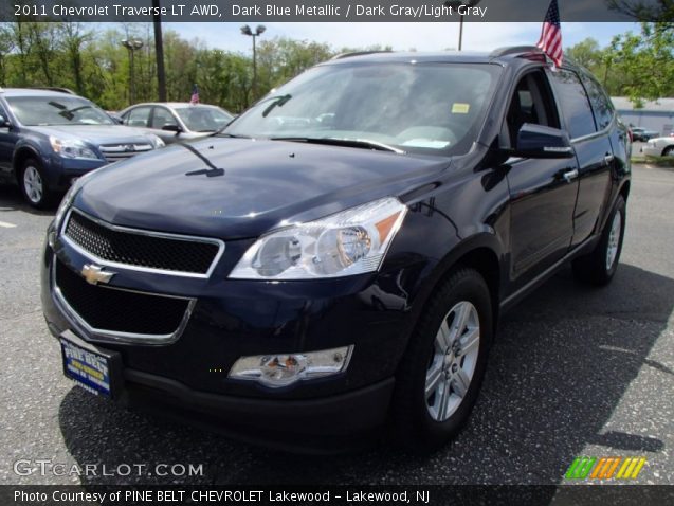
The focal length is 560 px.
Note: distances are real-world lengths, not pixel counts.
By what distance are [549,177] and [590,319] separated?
143cm

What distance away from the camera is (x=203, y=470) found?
226 centimetres

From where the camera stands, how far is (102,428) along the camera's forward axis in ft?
8.18

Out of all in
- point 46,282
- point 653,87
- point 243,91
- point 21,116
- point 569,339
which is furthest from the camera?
point 243,91

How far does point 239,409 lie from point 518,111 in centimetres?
228

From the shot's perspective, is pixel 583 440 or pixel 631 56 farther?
pixel 631 56

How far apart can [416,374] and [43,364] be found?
2.18m

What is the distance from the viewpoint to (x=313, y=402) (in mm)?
1823

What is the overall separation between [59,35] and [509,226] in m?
44.3

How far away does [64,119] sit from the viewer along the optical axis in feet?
27.8

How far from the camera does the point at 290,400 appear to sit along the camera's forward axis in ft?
5.93

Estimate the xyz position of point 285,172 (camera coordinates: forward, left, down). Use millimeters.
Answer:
(2330, 217, -339)

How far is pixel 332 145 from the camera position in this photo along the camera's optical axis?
280 cm

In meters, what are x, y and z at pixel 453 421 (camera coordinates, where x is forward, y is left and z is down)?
(2.41, -0.50, 0.73)

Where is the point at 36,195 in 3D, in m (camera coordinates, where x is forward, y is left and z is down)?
(7.64, 4.13, -0.79)

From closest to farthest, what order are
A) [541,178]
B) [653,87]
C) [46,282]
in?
[46,282]
[541,178]
[653,87]

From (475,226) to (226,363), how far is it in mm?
1197

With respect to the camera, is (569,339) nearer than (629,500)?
No

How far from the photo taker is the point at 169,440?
243 cm

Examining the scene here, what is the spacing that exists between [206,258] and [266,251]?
20 centimetres

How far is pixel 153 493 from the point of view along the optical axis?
6.96 feet

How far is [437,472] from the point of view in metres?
2.28

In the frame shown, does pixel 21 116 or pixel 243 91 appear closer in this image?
pixel 21 116
